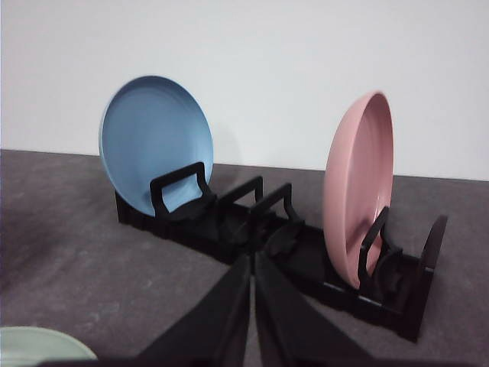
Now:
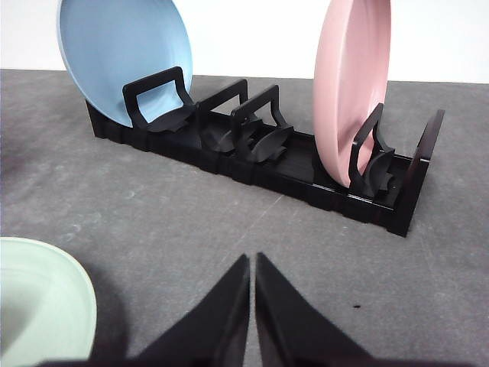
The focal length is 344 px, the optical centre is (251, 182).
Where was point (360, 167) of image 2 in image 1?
[369, 267]
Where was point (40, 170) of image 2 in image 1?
[65, 255]
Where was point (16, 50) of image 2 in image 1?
[53, 136]
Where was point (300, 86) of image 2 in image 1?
[311, 177]
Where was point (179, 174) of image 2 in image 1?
[195, 264]
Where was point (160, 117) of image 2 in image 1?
[181, 206]
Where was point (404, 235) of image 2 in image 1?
[414, 341]
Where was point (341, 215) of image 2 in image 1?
[352, 316]
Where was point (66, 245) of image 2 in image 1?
[85, 336]
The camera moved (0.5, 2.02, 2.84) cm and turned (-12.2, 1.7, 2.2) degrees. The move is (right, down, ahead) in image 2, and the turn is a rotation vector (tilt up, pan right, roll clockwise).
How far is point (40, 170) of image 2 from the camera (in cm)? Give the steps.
Match in image 1: (65, 255)
Lens distortion: small
Without the rotation = (65, 255) rotated by (12.2, -1.7, -2.2) degrees = (58, 188)
Disparity in x = 58 - 40 = 18 px
Pixels from centre = 58 - 251 = -193 px
Depth = (focal length × move right - pixels from centre × move ahead) / disparity = (344 × 0.5 - (-193) × 2.84) / 18 = (172 - (-548.12)) / 18 = 720.12 / 18 = 40.0 cm
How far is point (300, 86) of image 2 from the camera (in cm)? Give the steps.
Match in image 1: (311, 177)
Lens distortion: small
Without the rotation = (311, 177) rotated by (12.2, -1.7, -2.2) degrees = (300, 100)
Disparity in y = 100 - 86 = 14 px
Pixels from centre = 100 - 182 = -82 px
Depth = (focal length × move down - pixels from centre × move ahead) / disparity = (344 × 2.02 - (-82) × 2.84) / 14 = (694.88 - (-232.88)) / 14 = 927.76 / 14 = 66.3 cm
